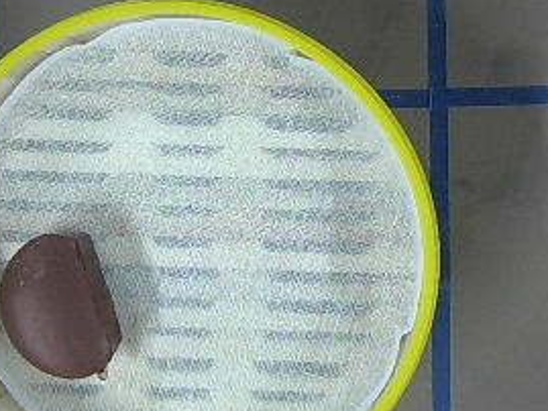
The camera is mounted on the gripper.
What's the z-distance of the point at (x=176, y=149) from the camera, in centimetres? 43.4 cm
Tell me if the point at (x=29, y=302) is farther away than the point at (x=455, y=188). no
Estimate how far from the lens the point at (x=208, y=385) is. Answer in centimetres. 44.4 cm
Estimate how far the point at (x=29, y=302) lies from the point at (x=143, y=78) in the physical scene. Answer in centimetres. 10.9 cm
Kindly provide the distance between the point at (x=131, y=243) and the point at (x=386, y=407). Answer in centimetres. 13.8 cm
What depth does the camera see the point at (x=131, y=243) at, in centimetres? 44.2 cm
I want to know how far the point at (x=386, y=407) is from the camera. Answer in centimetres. 39.7 cm
